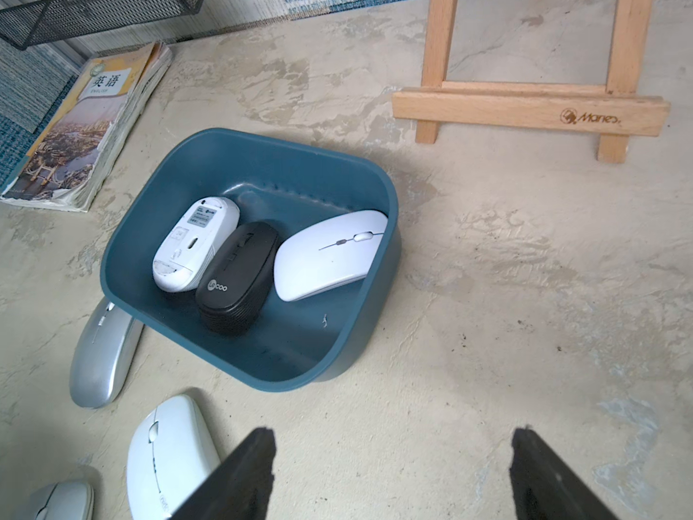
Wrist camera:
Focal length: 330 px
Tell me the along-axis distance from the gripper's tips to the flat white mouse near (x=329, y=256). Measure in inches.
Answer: 7 inches
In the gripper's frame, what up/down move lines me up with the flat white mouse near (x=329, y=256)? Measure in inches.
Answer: 1 inch down
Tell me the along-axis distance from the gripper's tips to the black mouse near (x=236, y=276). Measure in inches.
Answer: 7 inches
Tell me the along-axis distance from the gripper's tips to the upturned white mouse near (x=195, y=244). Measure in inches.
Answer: 9 inches
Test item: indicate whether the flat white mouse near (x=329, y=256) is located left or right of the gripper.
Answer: left
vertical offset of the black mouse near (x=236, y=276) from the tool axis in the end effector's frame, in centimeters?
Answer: 5 centimeters down
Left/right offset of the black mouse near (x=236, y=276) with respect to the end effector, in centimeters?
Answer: 14 centimeters to the left
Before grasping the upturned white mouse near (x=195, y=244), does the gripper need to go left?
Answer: yes
